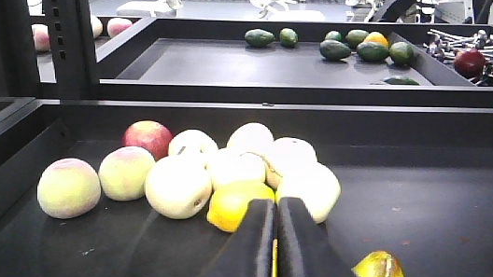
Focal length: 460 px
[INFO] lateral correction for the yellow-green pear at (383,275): Right by 98 mm.
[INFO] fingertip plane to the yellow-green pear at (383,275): 227 mm.
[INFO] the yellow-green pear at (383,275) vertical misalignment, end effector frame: Down by 204 mm.
